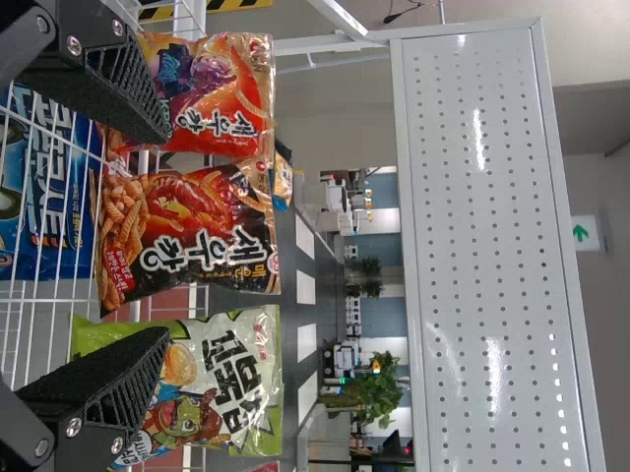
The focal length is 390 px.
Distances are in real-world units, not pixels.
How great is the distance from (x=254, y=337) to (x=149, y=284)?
0.133m

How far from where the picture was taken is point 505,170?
461mm

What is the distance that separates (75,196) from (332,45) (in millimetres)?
372

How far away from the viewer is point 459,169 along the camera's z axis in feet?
1.535

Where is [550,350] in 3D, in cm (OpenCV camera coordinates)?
(25.4, 12.9, 42.2)

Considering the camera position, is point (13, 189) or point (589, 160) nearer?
point (13, 189)

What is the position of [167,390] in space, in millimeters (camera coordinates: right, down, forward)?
(-154, 160, 391)

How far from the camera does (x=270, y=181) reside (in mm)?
529

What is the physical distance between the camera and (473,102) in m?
0.479

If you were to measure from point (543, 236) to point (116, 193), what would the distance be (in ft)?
1.613

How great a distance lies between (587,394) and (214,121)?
513 mm

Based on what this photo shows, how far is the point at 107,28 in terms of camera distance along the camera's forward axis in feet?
0.398

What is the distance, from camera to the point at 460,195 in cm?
46.3

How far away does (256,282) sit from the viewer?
45.1 cm

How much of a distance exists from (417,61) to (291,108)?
56.98 inches

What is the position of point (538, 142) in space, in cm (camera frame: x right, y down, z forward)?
(26.3, -11.1, 46.2)

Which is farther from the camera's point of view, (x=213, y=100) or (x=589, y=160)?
(x=589, y=160)

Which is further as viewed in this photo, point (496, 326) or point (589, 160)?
point (589, 160)

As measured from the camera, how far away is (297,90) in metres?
1.835

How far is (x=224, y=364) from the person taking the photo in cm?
42.6

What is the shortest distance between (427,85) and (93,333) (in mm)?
481
